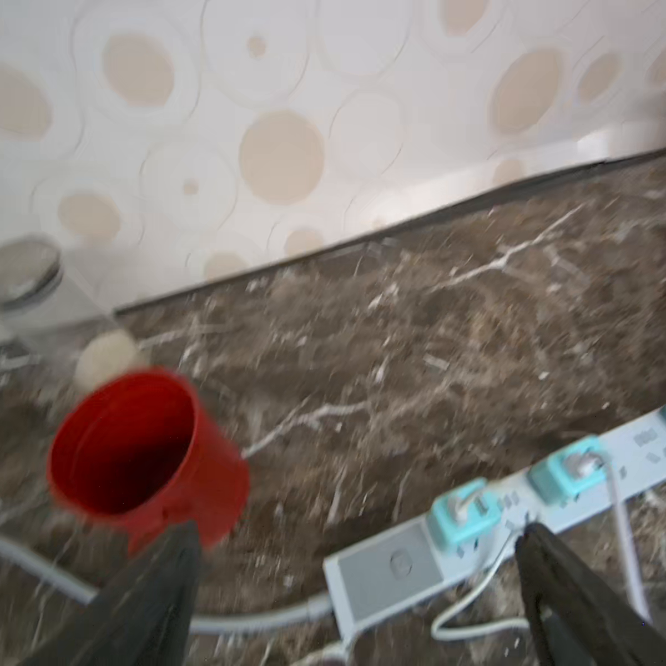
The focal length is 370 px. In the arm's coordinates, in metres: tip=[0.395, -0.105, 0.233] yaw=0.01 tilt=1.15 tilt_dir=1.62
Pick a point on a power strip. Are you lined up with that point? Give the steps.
Power strip: pixel (394, 570)
Where the gripper would land if lowered vertically: (376, 610)
Error right in the image: about 0.013 m
Error up in the image: about 0.022 m
Image right, in the arm's axes = (cos(yaw), sin(yaw)) = (cos(0.01), sin(0.01)) = (1.000, 0.010)
Image up, in the arm's axes = (-sin(yaw), cos(yaw)) = (-0.010, 1.000)
Move = error right * image right + error up * image up = 0.013 * (1.000, 0.010) + 0.022 * (-0.010, 1.000) = (0.013, 0.022) m
New position = tip + move = (0.395, -0.105) + (0.013, 0.022) = (0.408, -0.083) m
Distance to move = sqrt(0.013^2 + 0.022^2) = 0.026 m
Lined up (within 0.02 m)? 0.026 >= 0.02, so no
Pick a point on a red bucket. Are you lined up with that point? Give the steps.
Red bucket: pixel (146, 468)
Where the gripper would land if lowered vertically: (376, 610)
Error right in the image: about -0.188 m
Error up in the image: about 0.092 m
Image right, in the arm's axes = (cos(yaw), sin(yaw)) = (cos(0.01), sin(0.01)) = (1.000, 0.010)
Image up, in the arm's axes = (-sin(yaw), cos(yaw)) = (-0.010, 1.000)
Move = error right * image right + error up * image up = -0.188 * (1.000, 0.010) + 0.092 * (-0.010, 1.000) = (-0.189, 0.090) m
New position = tip + move = (0.395, -0.105) + (-0.189, 0.090) = (0.206, -0.015) m
Distance to move = sqrt((-0.189)^2 + 0.090^2) = 0.209 m
Lined up (within 0.02 m)? 0.209 >= 0.02, so no
